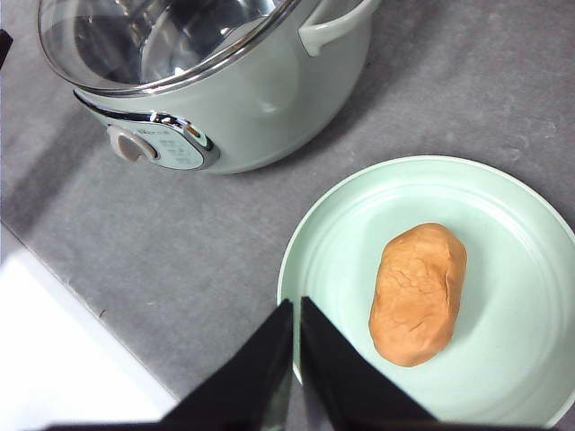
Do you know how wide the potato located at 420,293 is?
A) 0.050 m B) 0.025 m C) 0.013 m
A) 0.050 m
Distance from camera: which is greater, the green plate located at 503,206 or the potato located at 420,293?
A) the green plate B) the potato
A) the green plate
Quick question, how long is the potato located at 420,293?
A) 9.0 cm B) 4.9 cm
A) 9.0 cm
